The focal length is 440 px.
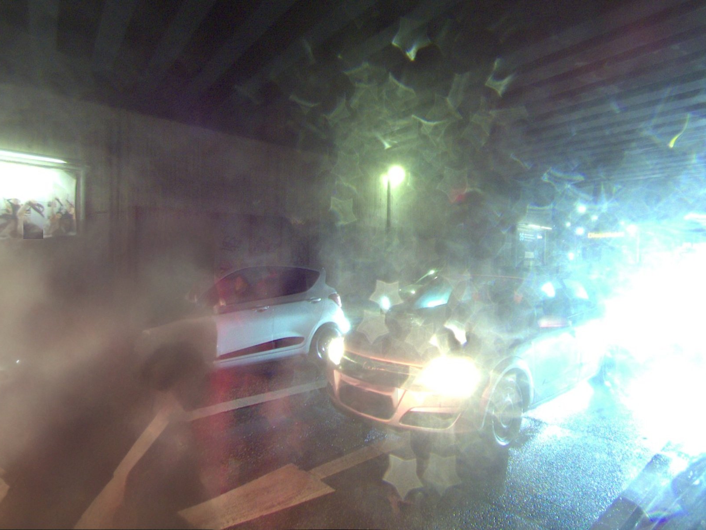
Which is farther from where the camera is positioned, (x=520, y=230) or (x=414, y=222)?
(x=520, y=230)

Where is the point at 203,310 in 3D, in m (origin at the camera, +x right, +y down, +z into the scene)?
(-1.77, 0.52, 5.11)

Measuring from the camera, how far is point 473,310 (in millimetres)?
5462

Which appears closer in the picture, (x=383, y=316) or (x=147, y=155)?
(x=383, y=316)

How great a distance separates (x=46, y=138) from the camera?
902 centimetres

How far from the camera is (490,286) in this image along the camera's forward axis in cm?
557

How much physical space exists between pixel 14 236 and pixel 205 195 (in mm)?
4318

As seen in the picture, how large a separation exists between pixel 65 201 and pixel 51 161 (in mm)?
823

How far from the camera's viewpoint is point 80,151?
9454 millimetres

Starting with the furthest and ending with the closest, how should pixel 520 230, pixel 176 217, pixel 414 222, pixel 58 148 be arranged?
pixel 520 230, pixel 414 222, pixel 176 217, pixel 58 148

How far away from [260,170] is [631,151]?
12.9 meters

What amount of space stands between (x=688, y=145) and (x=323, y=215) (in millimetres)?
12173

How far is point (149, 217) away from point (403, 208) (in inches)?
385

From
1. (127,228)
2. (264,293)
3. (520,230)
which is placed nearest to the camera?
(264,293)

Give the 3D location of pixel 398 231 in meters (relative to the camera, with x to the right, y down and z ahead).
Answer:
(1.77, -1.26, 17.15)

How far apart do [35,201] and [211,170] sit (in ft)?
13.5

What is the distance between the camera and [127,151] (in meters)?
10.2

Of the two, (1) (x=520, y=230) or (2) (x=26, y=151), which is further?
(1) (x=520, y=230)

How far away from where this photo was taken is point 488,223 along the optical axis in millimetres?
21986

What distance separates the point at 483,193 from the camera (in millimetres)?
21568

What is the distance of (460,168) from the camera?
18834 millimetres

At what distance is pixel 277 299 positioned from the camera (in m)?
5.83

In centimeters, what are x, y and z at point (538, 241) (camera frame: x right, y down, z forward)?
(1066, -132, 2565)
